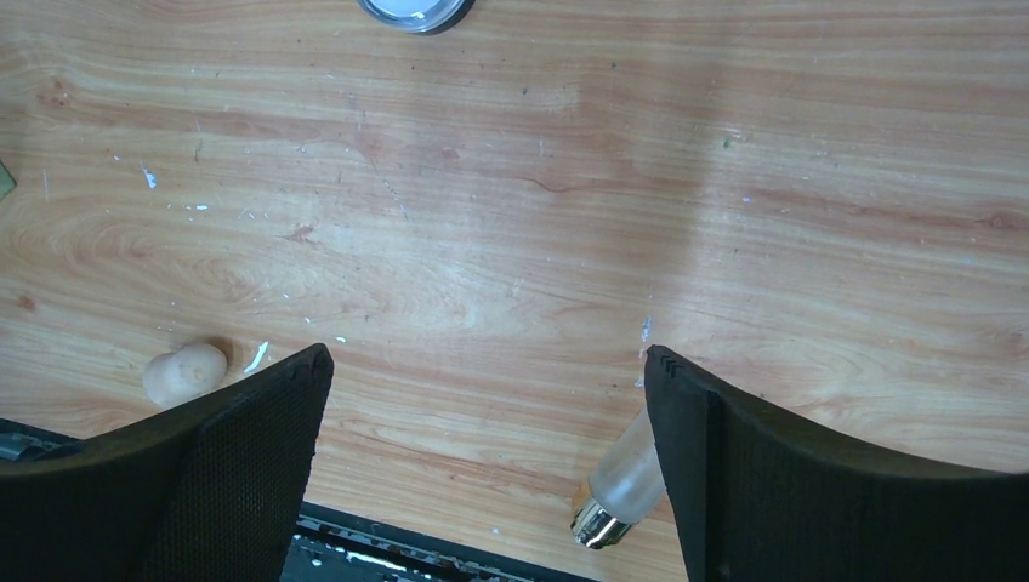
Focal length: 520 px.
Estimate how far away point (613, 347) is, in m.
0.294
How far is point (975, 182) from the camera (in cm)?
23.1
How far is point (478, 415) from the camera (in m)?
0.328
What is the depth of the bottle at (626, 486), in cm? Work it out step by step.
Actual size ≈ 3.6 cm
Edge pixels: (598, 463), (652, 507)
Size in pixels = √((652 − 598)² + (507 − 463)²) = 70 px
Depth = focal length × actual size ÷ size in pixels = 520 × 3.6 ÷ 70 = 26.7 cm
